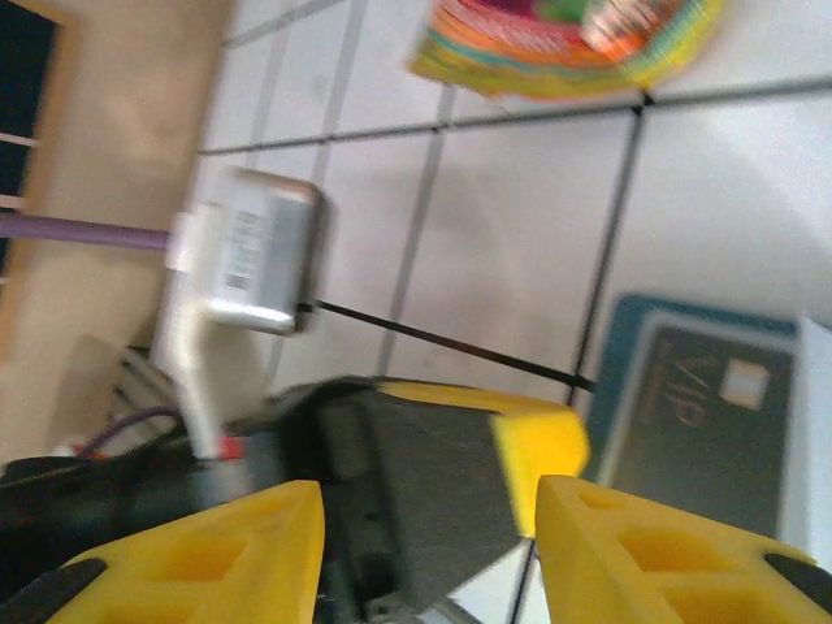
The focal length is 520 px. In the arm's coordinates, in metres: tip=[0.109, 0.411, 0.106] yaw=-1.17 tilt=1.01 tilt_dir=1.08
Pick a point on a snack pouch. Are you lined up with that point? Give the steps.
Snack pouch: at (572, 46)
Spot straight below the gripper: (632, 482)
Gap right in the image ≈ 0.011 m, after correcting for the viewing angle (in raw pixels, the point is left of the landing spot)
Gap up in the image ≈ 0.130 m
Image right, in the arm's axes = (cos(yaw), sin(yaw)) = (cos(-1.17), sin(-1.17)) = (0.390, -0.921)
Image up, in the arm's axes = (-sin(yaw), cos(yaw)) = (0.921, 0.390)
Move = gap right × image right + gap up × image up = 0.011 × (0.390, -0.921) + 0.130 × (0.921, 0.390) = (0.124, 0.041) m
New position = tip + move = (0.109, 0.411) + (0.124, 0.041) = (0.233, 0.452) m
Distance to move = √(0.124² + 0.041²) = 0.131 m
Lined up (within 0.02 m)? 0.131 ≥ 0.02, so no
